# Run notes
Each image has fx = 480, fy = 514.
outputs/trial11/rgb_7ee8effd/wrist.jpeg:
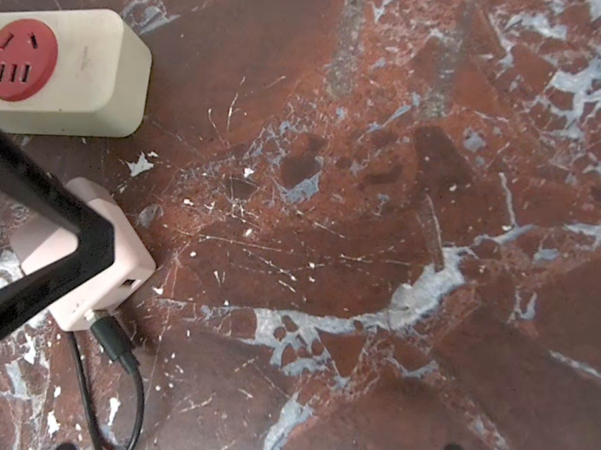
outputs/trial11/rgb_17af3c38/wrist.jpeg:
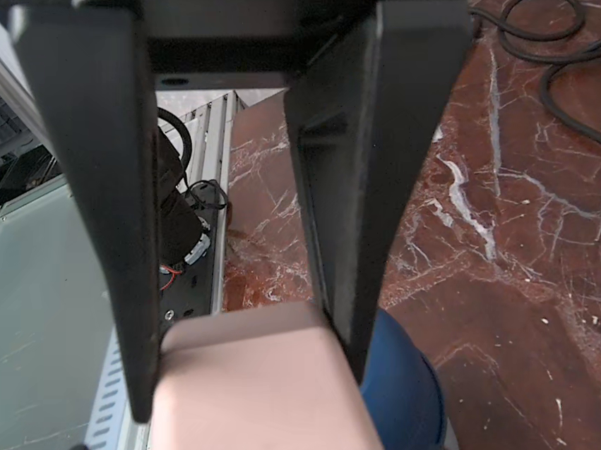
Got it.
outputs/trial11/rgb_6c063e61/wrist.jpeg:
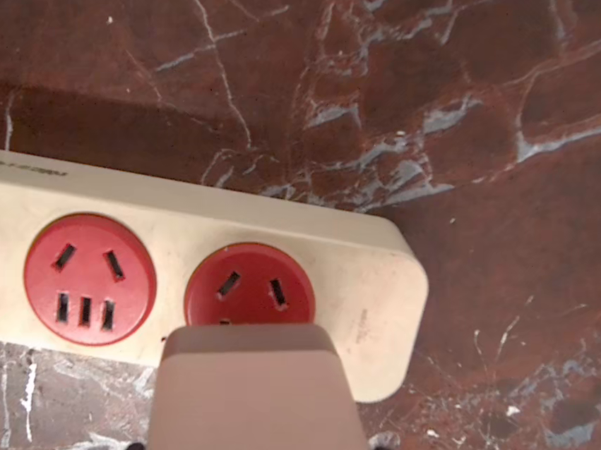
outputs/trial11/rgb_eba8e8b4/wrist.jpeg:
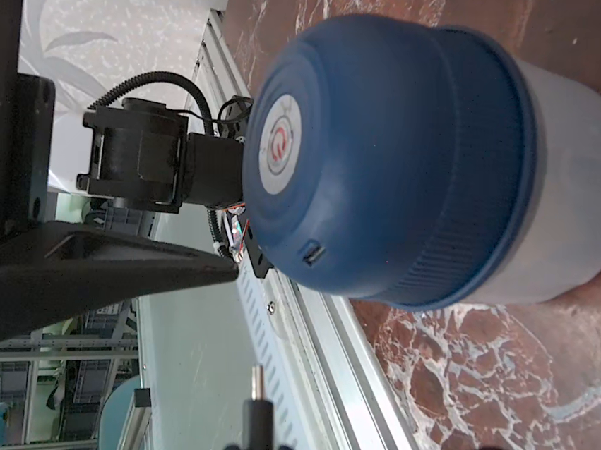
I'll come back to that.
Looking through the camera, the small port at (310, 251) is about 136 mm away.
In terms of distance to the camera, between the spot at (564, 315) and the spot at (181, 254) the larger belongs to the spot at (564, 315).
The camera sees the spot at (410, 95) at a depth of 125 mm.
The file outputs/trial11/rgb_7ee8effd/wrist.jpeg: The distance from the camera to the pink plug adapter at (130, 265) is 187 mm.
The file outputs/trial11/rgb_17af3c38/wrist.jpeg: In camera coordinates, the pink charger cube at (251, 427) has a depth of 86 mm.
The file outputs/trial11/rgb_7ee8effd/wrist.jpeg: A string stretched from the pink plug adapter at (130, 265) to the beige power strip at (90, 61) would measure 84 mm.
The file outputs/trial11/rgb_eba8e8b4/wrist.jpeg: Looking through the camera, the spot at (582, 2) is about 189 mm away.
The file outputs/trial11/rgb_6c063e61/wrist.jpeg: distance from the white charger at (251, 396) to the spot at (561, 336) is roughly 131 mm
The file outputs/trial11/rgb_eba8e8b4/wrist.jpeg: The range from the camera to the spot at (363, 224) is 126 mm.
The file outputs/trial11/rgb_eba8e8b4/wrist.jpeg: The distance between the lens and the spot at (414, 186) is 124 mm.
